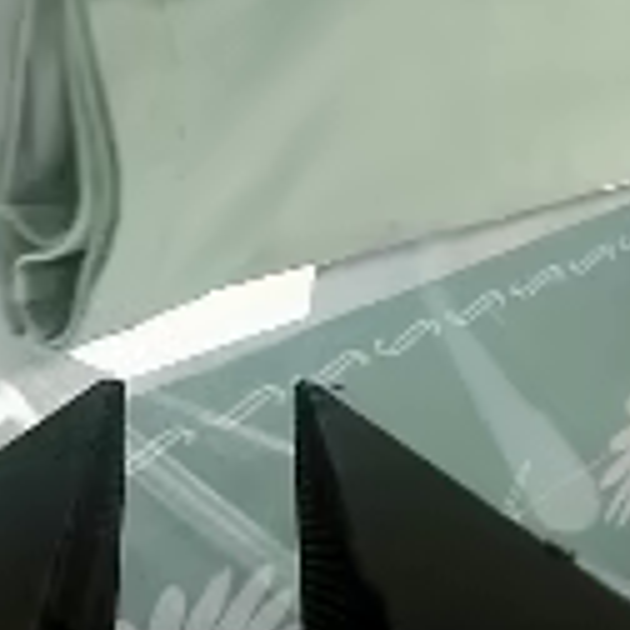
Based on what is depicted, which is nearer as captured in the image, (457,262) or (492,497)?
(457,262)

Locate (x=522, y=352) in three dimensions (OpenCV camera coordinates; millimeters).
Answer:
(74, 13, 441)

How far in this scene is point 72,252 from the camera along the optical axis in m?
0.263

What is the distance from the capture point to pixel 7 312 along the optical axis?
258 millimetres

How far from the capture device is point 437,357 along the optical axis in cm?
39.8

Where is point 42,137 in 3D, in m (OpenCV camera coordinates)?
(-0.056, -0.037, 0.245)

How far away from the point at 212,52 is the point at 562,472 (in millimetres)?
300

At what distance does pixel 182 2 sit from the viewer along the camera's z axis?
25.6 cm

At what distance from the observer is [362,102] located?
31.5 cm

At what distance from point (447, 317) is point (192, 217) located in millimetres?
130

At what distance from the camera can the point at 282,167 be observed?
11.94 inches

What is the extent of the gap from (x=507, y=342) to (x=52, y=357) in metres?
0.201

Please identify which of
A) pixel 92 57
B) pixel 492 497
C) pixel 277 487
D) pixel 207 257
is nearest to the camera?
pixel 92 57

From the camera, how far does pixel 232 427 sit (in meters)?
0.334

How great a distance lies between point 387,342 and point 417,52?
0.308 ft

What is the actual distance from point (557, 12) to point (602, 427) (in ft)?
0.710

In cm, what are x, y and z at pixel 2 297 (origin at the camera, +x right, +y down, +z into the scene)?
(-6.7, -0.4, 25.5)

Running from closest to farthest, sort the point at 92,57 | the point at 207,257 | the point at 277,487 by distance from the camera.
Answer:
the point at 92,57
the point at 207,257
the point at 277,487

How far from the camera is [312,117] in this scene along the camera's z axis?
30.3 cm

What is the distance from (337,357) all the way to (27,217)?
0.130 metres

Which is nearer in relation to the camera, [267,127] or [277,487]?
[267,127]

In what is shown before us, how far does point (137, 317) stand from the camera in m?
0.288

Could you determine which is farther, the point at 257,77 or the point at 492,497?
the point at 492,497
